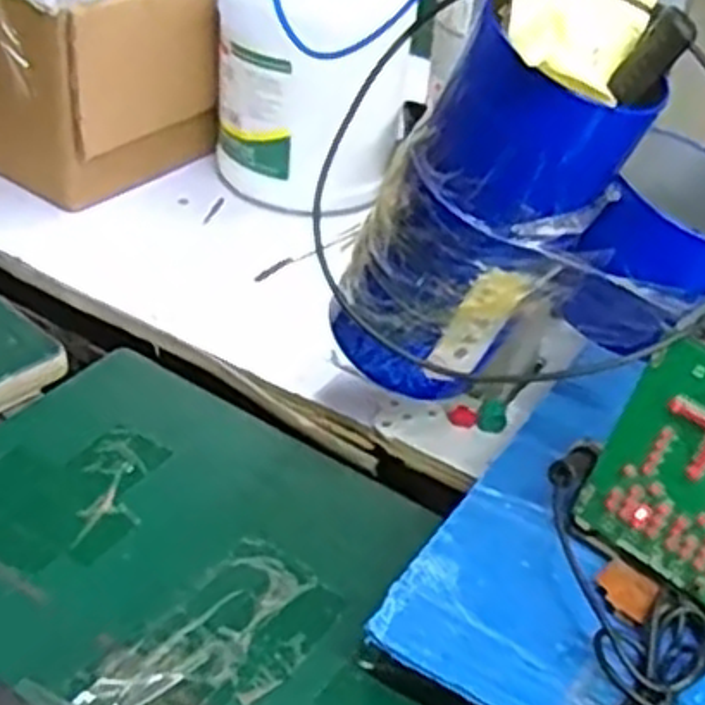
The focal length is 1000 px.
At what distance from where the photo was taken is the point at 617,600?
46.2 cm

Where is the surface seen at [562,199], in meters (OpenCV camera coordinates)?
(0.097, -0.071, 0.461)

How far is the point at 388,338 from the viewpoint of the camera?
527mm

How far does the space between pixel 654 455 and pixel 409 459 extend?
0.575 ft

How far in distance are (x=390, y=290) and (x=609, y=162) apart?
0.12 metres

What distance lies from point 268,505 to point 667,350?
232 mm

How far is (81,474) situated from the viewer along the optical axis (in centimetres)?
57.1

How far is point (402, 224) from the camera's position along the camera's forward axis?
0.50 metres

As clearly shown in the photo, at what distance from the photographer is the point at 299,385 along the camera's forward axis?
25.08 inches

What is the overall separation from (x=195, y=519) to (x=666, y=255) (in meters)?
0.28

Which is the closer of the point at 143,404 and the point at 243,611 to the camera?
the point at 243,611

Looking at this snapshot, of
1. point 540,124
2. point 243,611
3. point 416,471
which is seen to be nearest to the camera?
point 540,124

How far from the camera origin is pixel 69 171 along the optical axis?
763 millimetres

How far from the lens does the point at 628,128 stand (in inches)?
17.61

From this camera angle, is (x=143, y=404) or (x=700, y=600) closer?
(x=700, y=600)

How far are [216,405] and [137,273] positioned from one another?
6.63 inches

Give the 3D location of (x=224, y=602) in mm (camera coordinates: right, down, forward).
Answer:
(-64, 126, 506)

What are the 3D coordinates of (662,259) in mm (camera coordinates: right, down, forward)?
(156, -47, 500)

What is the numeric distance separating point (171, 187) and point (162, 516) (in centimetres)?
36.0

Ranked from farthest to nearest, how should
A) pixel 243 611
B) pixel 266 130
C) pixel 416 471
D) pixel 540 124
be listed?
pixel 266 130 > pixel 416 471 > pixel 243 611 > pixel 540 124

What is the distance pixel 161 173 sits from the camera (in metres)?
0.84

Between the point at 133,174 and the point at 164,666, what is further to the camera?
the point at 133,174

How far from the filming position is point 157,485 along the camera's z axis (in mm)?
568
